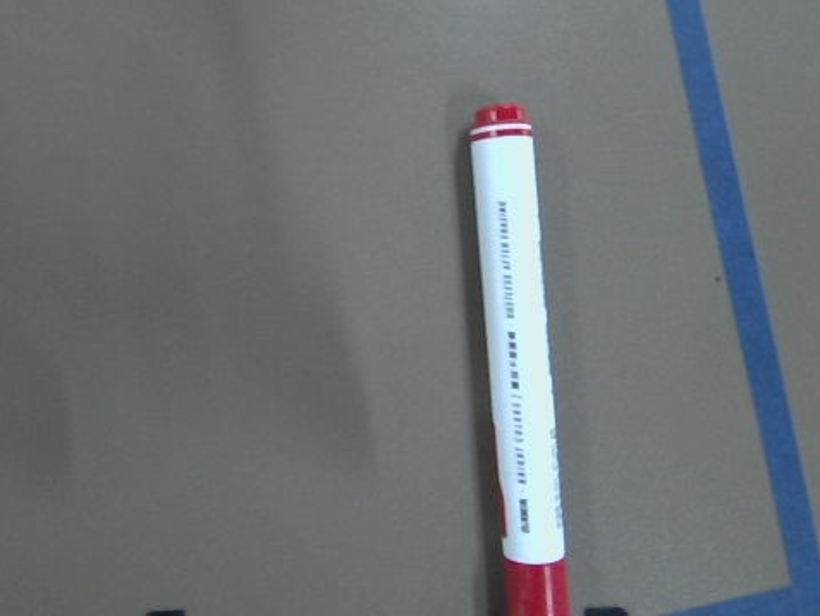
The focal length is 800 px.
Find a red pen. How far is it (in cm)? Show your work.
Position in the image: (520, 357)
Edges: (488, 363), (548, 358)
Size in pixels = √((548 − 488)² + (363 − 358)²) = 60 px
True size ≈ 1.4 cm
Distance = focal length × true size ÷ size in pixels = 800 × 1.4 ÷ 60 = 18.7 cm
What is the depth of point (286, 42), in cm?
20.3
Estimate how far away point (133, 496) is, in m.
0.191
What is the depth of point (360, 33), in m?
0.205
